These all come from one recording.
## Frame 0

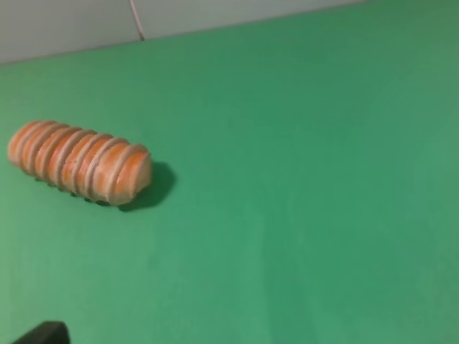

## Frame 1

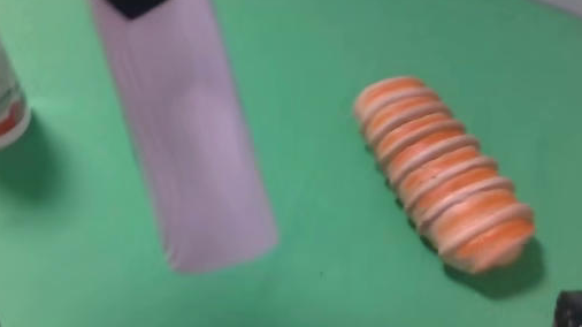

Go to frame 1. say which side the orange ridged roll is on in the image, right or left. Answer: right
